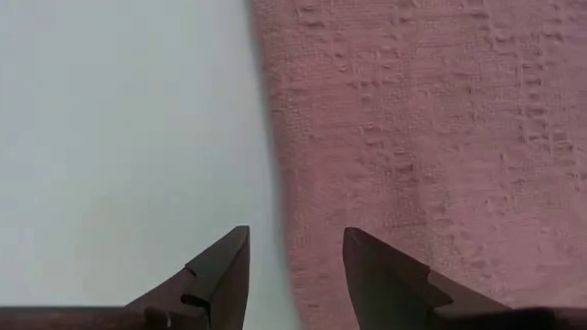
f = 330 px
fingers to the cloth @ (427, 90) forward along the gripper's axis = 0.072 meters
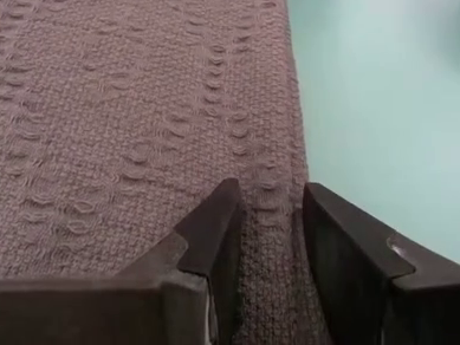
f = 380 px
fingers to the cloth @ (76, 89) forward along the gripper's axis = 0.026 meters
